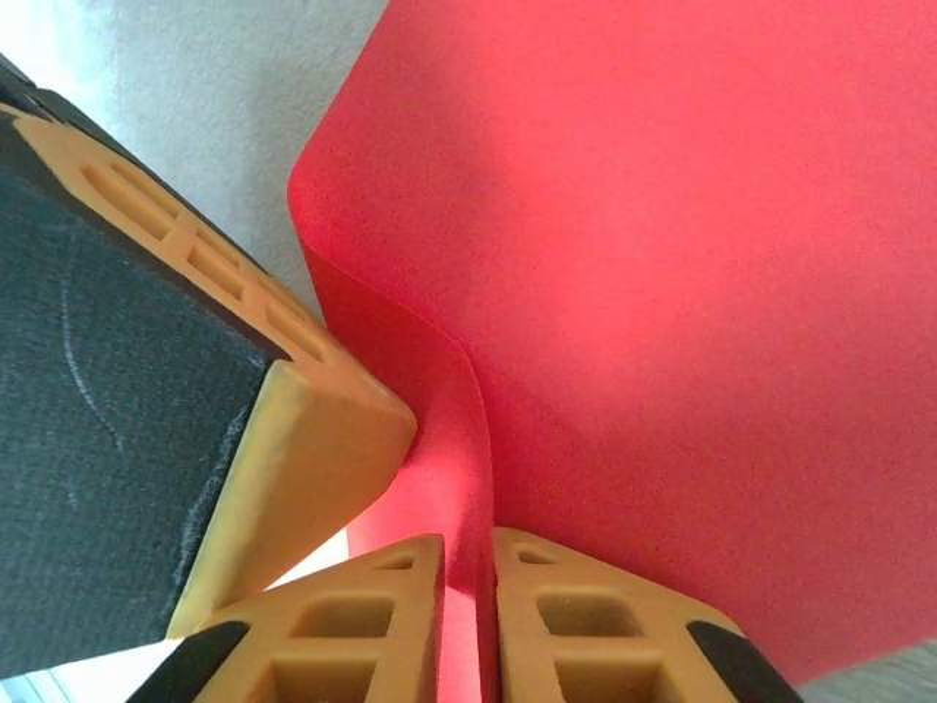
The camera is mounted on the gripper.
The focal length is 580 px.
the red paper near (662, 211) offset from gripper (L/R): right 0.022 metres
